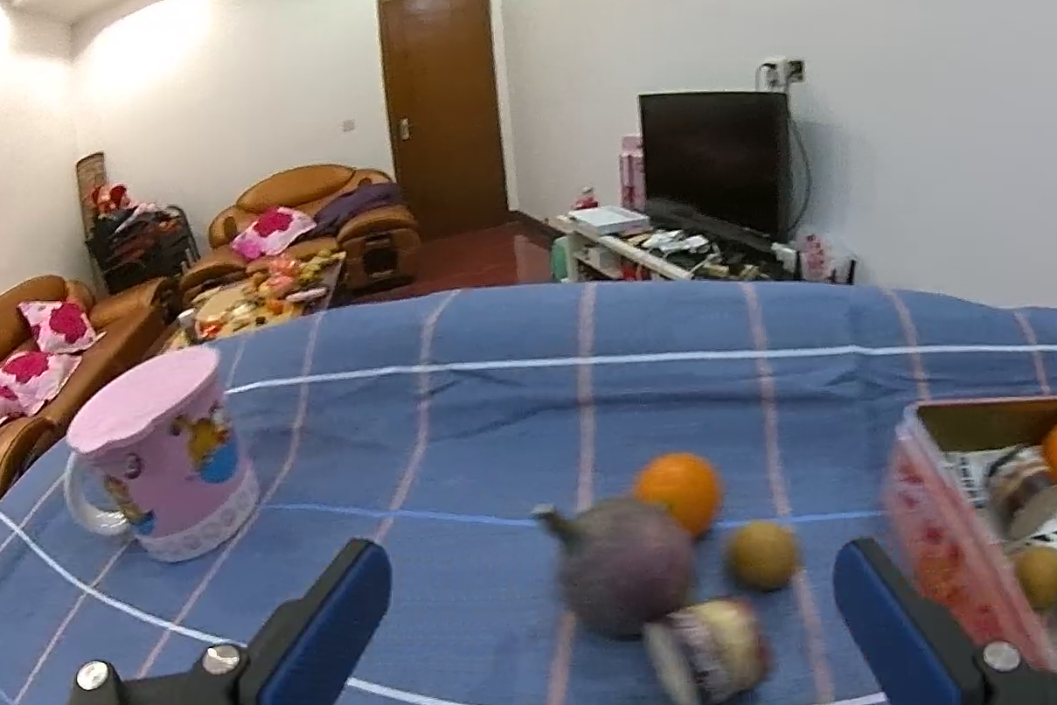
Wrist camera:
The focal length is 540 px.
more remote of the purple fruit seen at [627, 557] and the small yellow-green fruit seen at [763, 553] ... The small yellow-green fruit.
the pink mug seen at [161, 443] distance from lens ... 182 millimeters.
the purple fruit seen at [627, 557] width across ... 46 millimeters.
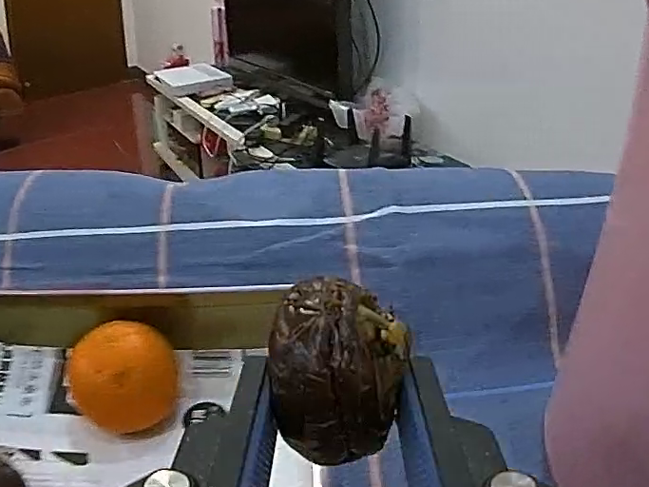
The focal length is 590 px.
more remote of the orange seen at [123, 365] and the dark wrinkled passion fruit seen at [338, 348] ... The orange.
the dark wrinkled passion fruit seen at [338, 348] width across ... 26 millimeters.
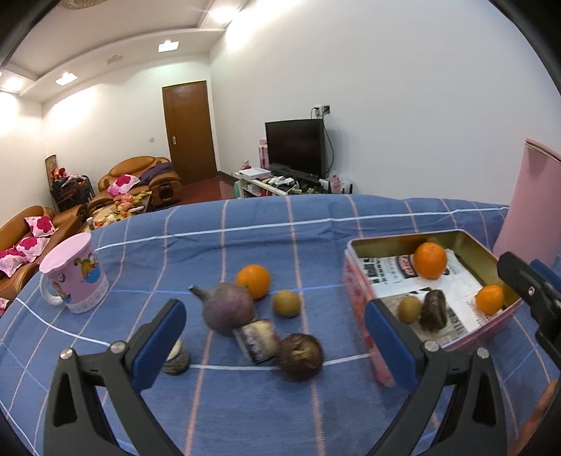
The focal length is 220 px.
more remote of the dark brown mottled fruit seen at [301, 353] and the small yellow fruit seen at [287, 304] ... The small yellow fruit.
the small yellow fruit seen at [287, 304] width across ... 26 millimeters.
